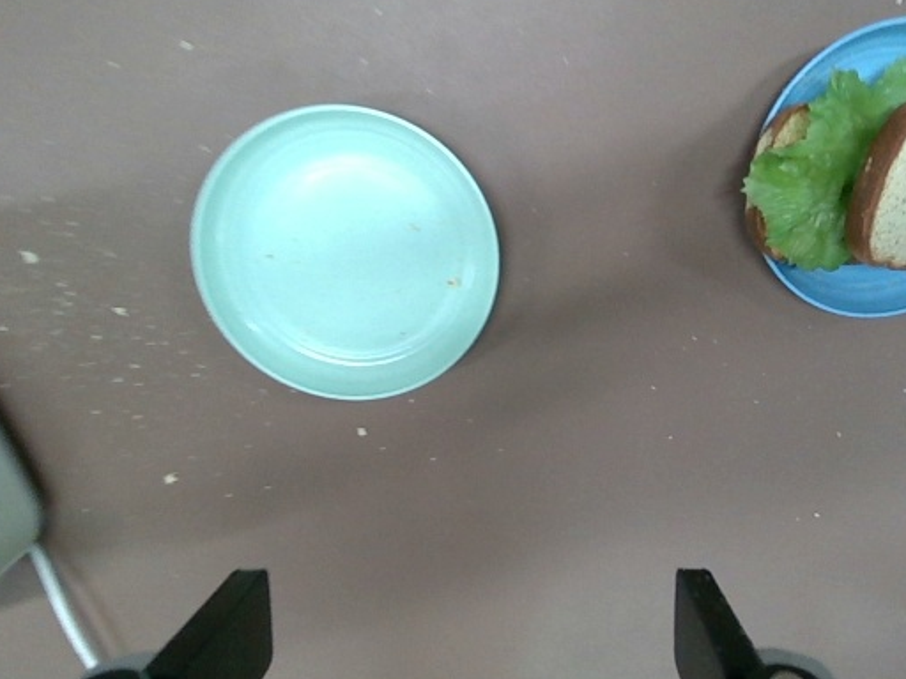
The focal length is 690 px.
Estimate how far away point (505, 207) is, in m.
0.468
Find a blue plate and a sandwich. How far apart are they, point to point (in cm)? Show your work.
Blue plate: at (345, 236), depth: about 46.3 cm
Sandwich: at (885, 174), depth: about 39.2 cm
Offset in the image plane: about 32.9 cm
Depth offset = 46.3 - 39.2 = 7.1 cm
Distance = sqrt(offset in the image plane^2 + depth offset^2) = sqrt(32.9^2 + 7.1^2) = 33.7 cm
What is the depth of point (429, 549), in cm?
55.3
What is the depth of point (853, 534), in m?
0.576
